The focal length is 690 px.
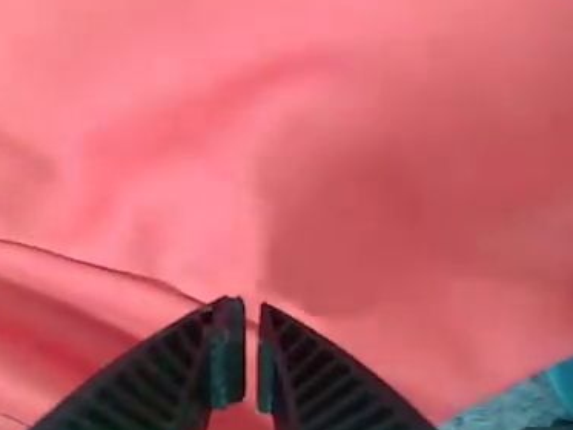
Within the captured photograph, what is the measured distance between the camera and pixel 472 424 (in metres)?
0.182

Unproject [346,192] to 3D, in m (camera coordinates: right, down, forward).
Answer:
(0.013, -0.005, 0.146)

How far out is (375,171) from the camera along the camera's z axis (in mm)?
144

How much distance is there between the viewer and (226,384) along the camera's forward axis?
12.1 centimetres

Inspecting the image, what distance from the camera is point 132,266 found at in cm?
14.8

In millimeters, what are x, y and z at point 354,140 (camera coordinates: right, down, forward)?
(14, -15, 140)

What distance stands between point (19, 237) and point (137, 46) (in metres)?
0.048

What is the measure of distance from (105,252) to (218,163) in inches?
1.22

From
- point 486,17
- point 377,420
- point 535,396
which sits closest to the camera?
point 377,420

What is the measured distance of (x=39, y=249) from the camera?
0.149 metres

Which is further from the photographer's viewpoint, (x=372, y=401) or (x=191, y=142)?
(x=191, y=142)

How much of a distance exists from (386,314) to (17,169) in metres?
0.086

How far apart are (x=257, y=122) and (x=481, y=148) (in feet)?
0.149

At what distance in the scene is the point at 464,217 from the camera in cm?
14.6

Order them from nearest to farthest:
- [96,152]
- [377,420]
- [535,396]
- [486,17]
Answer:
[377,420] → [486,17] → [96,152] → [535,396]

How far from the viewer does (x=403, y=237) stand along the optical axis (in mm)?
149

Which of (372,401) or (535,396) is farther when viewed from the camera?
(535,396)

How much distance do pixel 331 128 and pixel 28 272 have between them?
0.072 metres

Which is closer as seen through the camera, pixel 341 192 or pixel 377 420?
pixel 377 420

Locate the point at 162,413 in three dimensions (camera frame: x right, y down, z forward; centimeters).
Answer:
(-1.8, 2.9, 10.0)

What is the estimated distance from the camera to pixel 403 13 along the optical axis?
129 mm

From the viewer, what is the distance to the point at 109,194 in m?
0.148

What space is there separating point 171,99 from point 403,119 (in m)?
0.047
